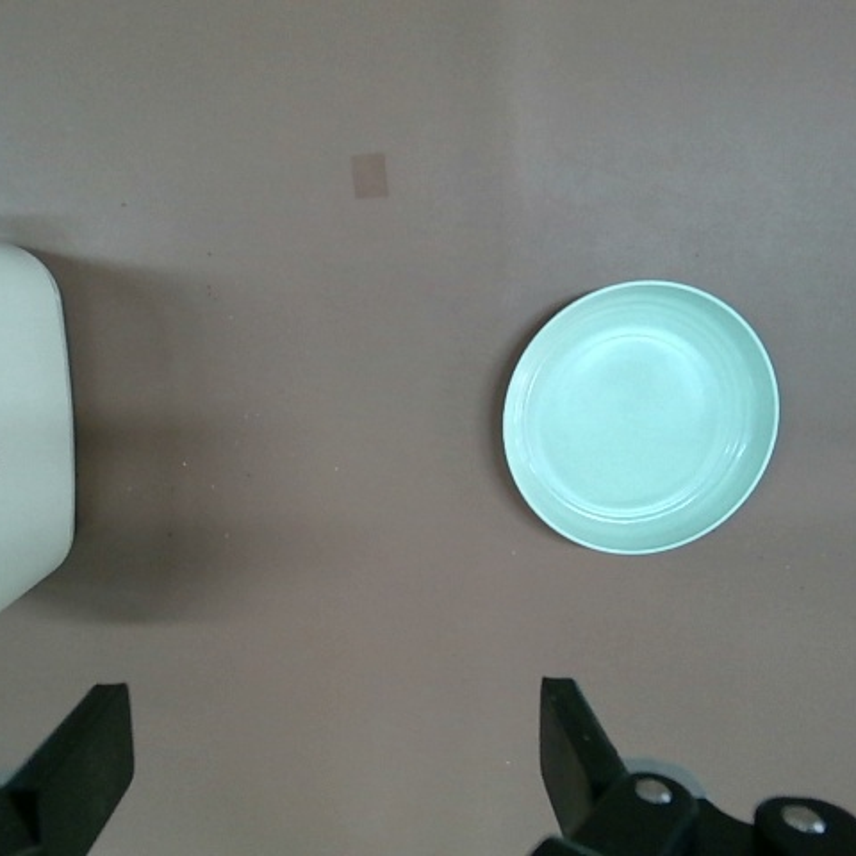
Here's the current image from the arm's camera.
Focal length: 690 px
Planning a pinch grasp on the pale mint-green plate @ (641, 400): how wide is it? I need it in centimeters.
about 19.8 cm
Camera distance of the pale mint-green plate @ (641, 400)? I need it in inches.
about 20.0 in
